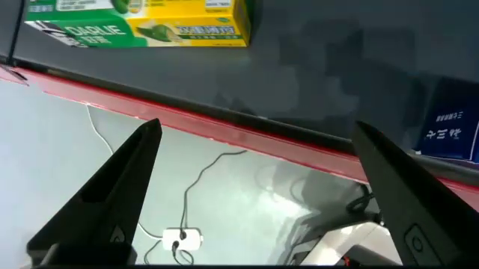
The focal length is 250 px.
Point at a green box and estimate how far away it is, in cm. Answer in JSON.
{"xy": [142, 22], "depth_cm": 18.3}
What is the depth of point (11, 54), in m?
0.265
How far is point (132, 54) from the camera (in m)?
0.231
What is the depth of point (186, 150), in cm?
113.5
